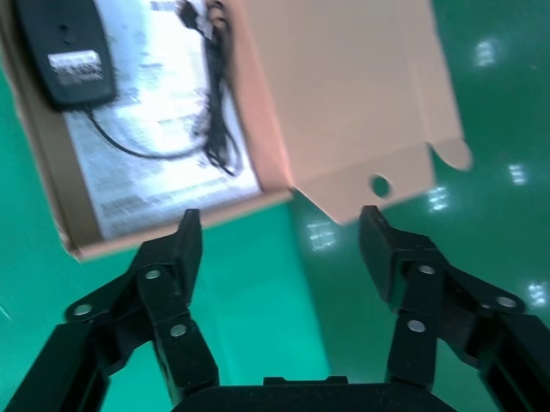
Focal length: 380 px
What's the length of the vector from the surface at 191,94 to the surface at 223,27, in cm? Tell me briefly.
About 6.7 cm.
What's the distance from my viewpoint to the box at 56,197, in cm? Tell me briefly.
Depth: 27.5 cm.
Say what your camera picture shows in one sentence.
An open cardboard box holding a black device with a cord and a printed sheet sits on a shiny green surface, with black gripper fingers in front.
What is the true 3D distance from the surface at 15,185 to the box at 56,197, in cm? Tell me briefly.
approx 3.0 cm
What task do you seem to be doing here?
I seem to be packing or unpacking a black corded device in a cardboard box.
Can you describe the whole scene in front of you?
An open brown cardboard box lies at the upper left on a glossy green surface, with its lid flap folded out to the right. Inside are a printed sheet and a black device with a label and a bundled black cord. Two black gripper fingers reach in from the bottom with nothing between them, and bright reflections show on the green surface at the right.
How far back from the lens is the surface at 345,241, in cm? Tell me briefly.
Depth: 41.9 cm.
